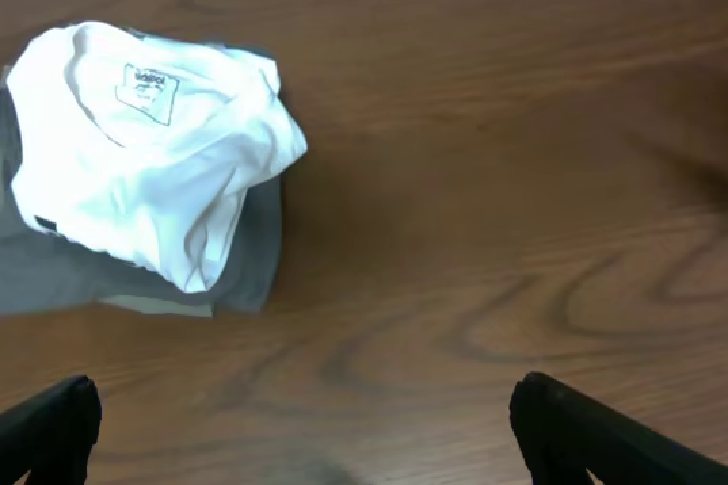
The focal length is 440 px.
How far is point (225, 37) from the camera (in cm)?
52.3
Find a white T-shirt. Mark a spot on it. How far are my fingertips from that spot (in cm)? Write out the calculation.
Where the fingertips would meet: at (301, 396), depth ≈ 9.5 cm
White T-shirt: at (157, 125), depth ≈ 36.3 cm
Forward = object depth - fingertip depth = 36.3 - 9.5 = 26.8 cm
Right of the fingertips ≈ -12.2 cm
Down from the fingertips ≈ -13.0 cm
Straight-line distance = sqrt(forward^2 + right^2 + down^2) = sqrt(26.8^2 + (-12.2)^2 + (-13.0)^2) = 32.2 cm
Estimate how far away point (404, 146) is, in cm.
46.0
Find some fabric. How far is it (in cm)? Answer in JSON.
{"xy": [49, 275], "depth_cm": 37.1}
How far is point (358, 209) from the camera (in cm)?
44.2
